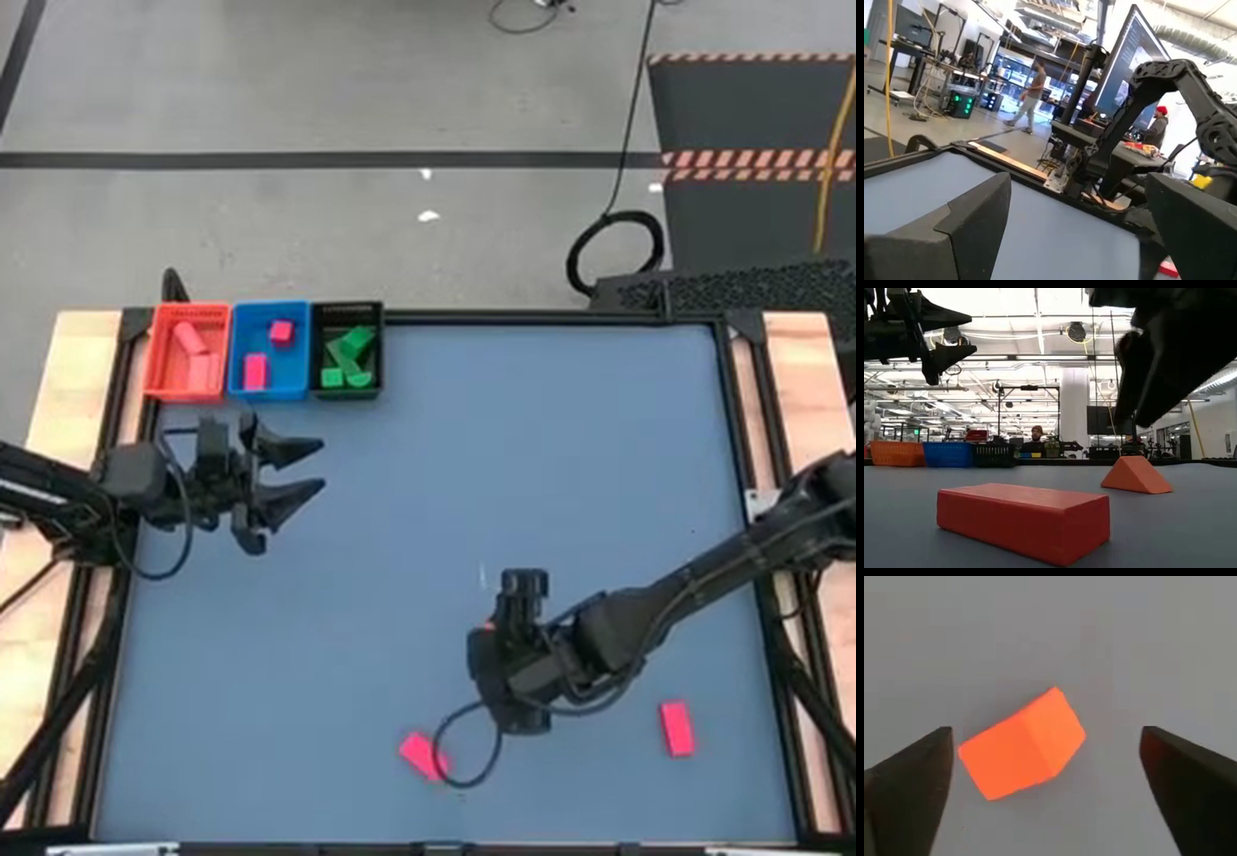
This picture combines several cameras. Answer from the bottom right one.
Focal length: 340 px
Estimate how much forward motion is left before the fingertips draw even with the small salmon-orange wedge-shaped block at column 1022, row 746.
25 millimetres.
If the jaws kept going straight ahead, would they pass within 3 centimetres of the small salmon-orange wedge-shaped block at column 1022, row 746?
Yes.
